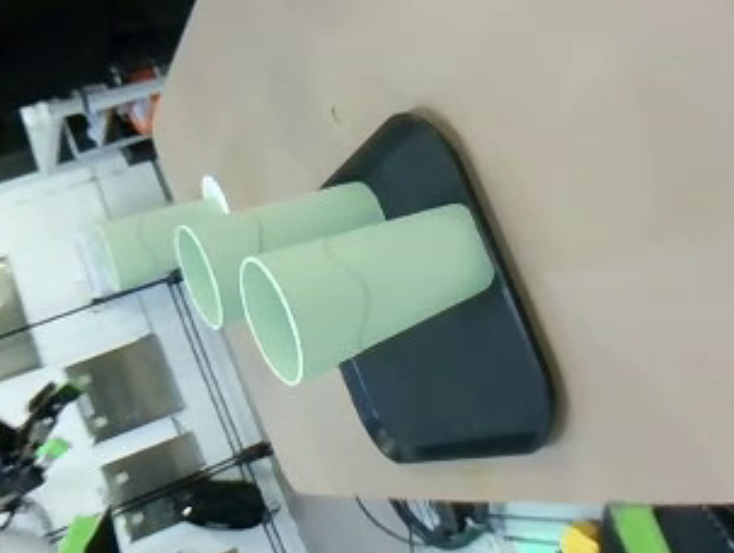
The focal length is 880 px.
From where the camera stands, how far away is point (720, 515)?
2.168ft

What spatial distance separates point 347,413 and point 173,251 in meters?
3.641

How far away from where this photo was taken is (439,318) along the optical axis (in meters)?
0.694

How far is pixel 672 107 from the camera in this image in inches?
16.65

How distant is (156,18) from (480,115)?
224.9cm

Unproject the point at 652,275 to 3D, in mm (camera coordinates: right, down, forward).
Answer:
(159, -1, 474)

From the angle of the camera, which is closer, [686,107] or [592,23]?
[686,107]

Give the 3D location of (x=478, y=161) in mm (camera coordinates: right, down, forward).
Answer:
(75, -77, 584)

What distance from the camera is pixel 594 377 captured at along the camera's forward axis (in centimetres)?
54.9

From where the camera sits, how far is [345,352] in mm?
556

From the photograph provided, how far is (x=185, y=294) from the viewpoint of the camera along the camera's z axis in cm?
448.7

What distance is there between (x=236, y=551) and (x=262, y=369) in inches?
135.49

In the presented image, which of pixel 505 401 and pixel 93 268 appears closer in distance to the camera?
pixel 505 401

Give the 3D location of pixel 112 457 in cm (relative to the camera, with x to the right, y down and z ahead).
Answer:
(-125.1, 88.9, 415.7)

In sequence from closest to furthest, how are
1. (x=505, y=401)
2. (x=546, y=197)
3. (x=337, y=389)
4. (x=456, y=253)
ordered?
(x=546, y=197) → (x=456, y=253) → (x=505, y=401) → (x=337, y=389)

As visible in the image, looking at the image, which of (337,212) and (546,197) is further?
(337,212)

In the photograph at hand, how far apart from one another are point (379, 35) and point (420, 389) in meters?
0.306

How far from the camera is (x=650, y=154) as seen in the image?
17.56 inches

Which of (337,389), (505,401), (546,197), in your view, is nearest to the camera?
(546,197)

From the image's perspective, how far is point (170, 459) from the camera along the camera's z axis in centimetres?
425.6

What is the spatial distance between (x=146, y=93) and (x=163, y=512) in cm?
202.7

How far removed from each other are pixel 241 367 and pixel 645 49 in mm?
918

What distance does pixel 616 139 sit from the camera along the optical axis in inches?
18.28
